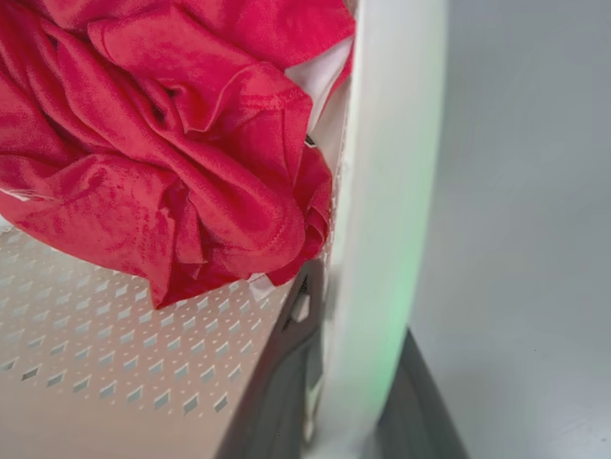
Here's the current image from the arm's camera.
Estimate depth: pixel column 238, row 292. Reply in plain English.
It's 223 millimetres away.
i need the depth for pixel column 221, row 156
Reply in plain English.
About 176 millimetres from the camera.
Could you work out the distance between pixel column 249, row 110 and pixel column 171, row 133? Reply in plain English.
That's roughly 35 millimetres.
